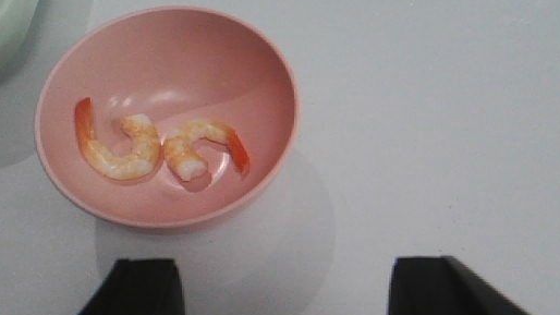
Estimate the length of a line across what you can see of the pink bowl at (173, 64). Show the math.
True size ≈ 13.2 cm
Opposite edges: (35, 118), (296, 118)
Apparent size = 296 - 35 = 261 px
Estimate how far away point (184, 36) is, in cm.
31.8
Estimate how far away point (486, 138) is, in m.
0.340
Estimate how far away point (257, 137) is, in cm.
31.8
